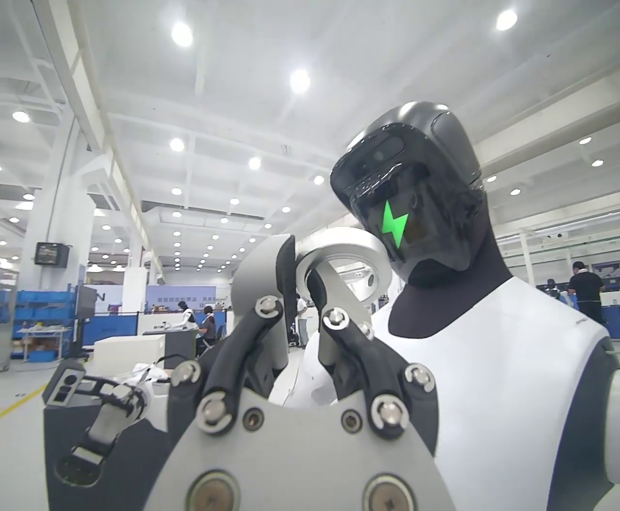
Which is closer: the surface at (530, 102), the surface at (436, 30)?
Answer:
Should be the surface at (436, 30).
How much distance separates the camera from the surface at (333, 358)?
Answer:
0.3 ft or so.
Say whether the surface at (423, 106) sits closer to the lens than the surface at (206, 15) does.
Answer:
yep
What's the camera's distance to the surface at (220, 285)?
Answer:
The depth is 26.5 ft.
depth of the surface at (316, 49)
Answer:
That's 10.9 ft.
